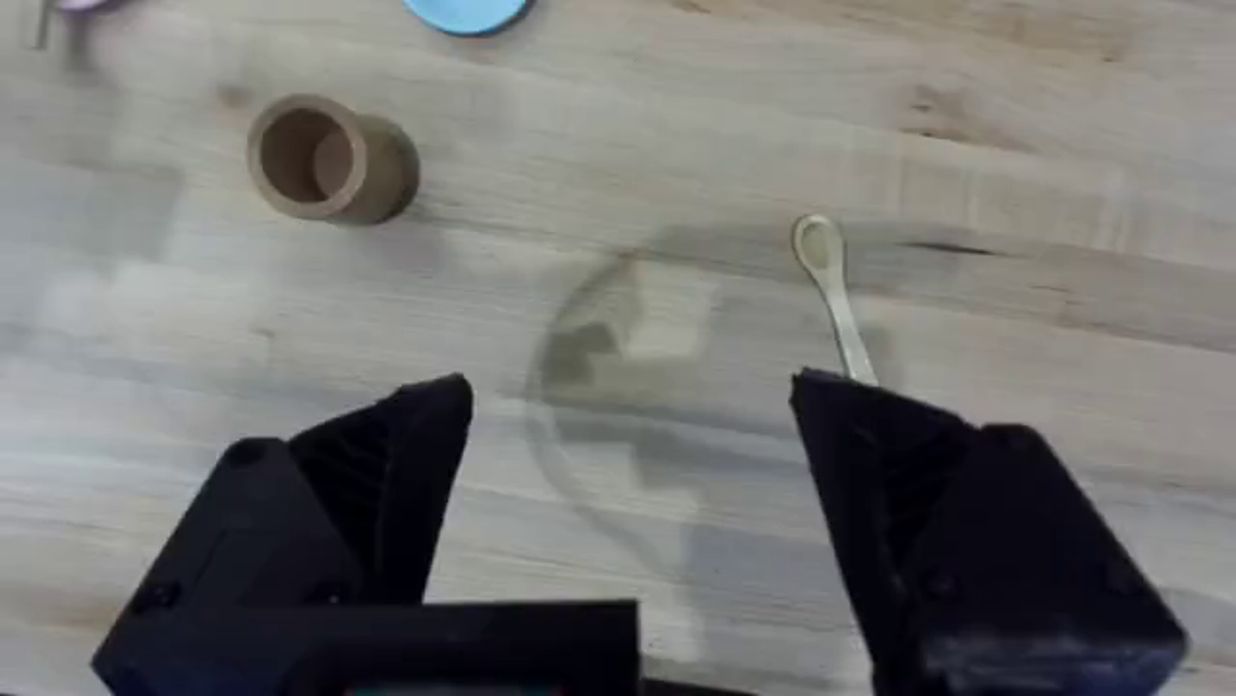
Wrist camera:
Measured side to side, is the container larger than 10 cm? Return a boolean.
Answer:
false
Roughly how long would you say the container is?
Answer:
approx. 8.6 cm
How far off is the wooden spoon from whoever took this picture?
Answer:
approx. 39.5 cm
